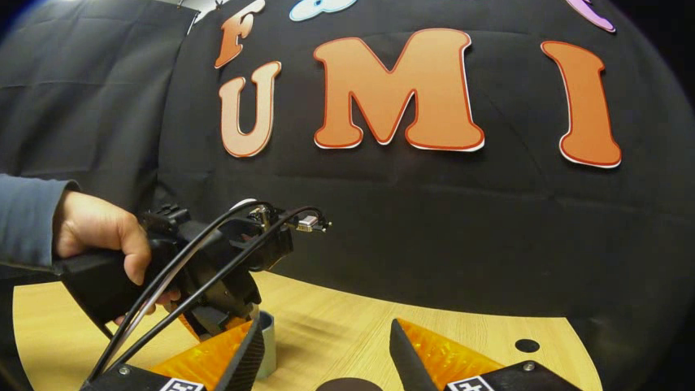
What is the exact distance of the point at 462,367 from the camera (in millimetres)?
81

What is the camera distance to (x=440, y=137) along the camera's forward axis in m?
0.464

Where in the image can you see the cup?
(269, 341)

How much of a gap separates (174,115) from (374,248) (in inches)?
36.25

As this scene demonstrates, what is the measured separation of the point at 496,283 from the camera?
17.89 inches

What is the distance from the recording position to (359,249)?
1.967 feet

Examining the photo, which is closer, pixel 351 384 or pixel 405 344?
pixel 405 344

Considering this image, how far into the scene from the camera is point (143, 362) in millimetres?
254

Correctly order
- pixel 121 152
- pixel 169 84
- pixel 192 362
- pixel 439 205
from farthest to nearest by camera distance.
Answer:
pixel 169 84 → pixel 121 152 → pixel 439 205 → pixel 192 362

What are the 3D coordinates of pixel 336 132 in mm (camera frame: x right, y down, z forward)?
(-24, -163, 577)

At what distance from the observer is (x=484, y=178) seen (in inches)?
17.33

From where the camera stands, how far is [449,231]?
49.1 centimetres

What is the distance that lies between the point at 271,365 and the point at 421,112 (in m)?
0.577

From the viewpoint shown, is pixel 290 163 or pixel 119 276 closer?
pixel 119 276

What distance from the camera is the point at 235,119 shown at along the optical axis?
2.449 feet

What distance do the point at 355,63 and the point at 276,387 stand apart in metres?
0.726

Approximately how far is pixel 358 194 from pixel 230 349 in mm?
495

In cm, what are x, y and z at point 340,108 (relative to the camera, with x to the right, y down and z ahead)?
(-1.3, -22.6, 56.2)
